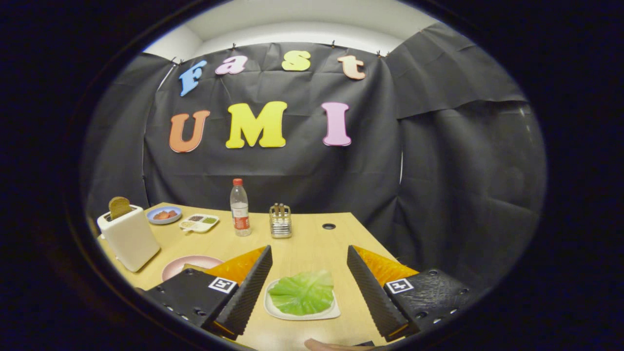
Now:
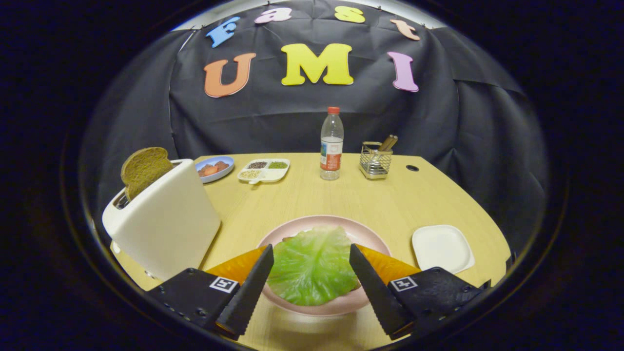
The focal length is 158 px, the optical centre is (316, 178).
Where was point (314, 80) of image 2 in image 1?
[251, 143]
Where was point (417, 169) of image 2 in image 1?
[333, 227]
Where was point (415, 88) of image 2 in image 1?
[347, 142]
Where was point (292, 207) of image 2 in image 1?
[203, 252]
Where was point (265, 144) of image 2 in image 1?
[211, 200]
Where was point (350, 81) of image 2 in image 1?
[282, 143]
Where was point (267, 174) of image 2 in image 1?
[199, 226]
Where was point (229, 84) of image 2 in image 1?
[187, 141]
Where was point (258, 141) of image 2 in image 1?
[206, 196]
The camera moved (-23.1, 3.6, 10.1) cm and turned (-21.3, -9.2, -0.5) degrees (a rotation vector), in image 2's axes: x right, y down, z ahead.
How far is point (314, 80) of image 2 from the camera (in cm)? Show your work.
Match in image 1: (251, 143)
Lens distortion: too large to triangulate
Depth by eye ≈ 63.7 cm
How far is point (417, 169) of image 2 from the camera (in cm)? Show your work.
Match in image 1: (333, 227)
Lens distortion: too large to triangulate
Depth by eye ≈ 54.8 cm
